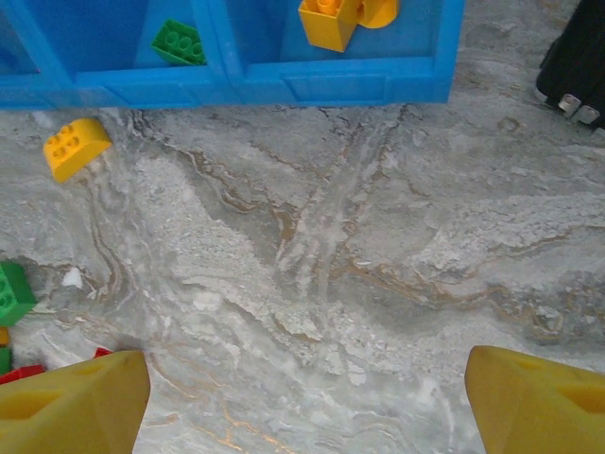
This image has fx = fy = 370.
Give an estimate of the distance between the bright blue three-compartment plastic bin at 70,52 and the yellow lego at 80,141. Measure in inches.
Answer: 3.0 in.
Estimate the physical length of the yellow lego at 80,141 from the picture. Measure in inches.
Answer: 2.3 in.
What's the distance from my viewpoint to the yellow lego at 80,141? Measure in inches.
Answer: 13.1 in.
